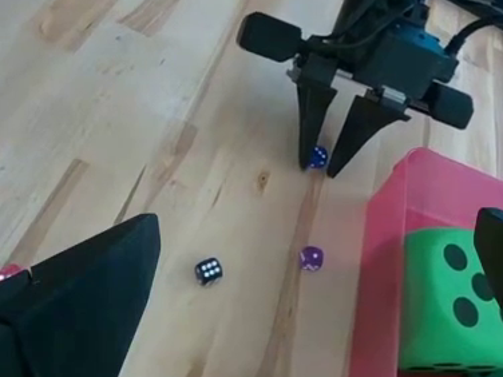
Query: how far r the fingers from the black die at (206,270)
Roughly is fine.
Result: roughly 19 cm
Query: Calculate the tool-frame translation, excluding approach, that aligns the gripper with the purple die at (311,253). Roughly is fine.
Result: right 1 cm / down 11 cm
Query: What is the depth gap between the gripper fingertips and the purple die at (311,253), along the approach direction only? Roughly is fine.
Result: roughly 17 cm
